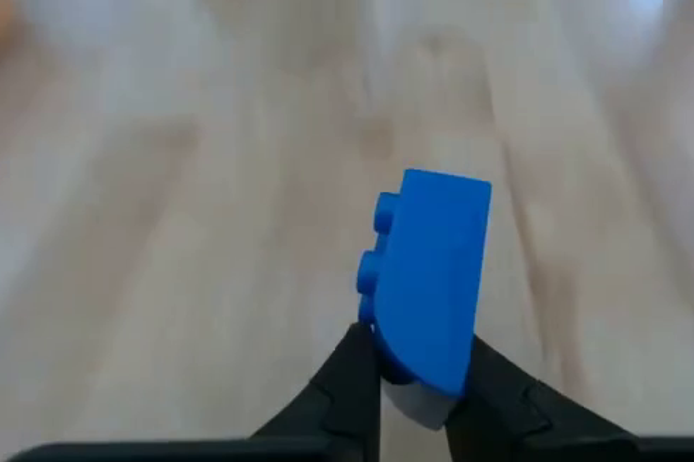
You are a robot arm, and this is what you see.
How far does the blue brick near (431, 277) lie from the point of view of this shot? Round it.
about 9 centimetres

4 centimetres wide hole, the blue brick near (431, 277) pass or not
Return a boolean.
true

